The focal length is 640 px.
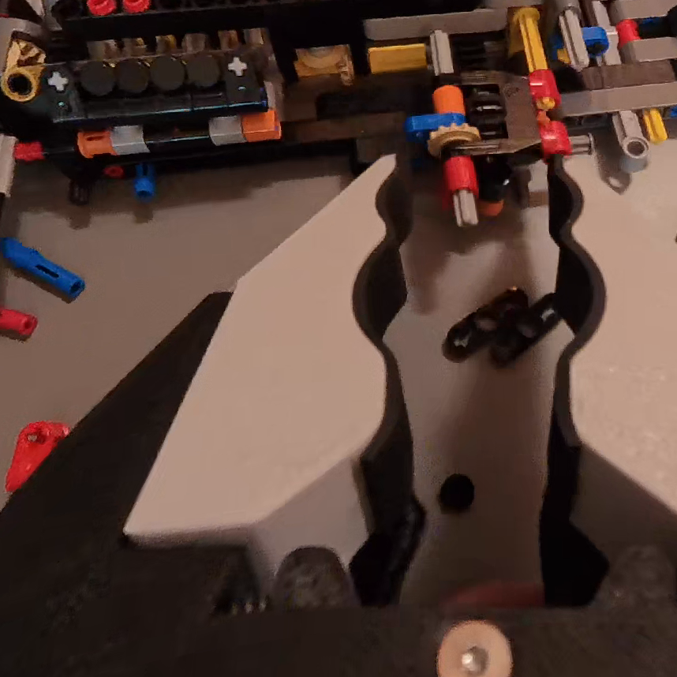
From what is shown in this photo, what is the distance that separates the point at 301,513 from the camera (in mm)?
72

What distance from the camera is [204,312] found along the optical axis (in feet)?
0.314

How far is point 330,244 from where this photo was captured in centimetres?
10.3

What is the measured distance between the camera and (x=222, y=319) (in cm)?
9.4

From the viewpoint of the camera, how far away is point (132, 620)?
66mm

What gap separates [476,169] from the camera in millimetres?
149

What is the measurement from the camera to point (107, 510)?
75 mm
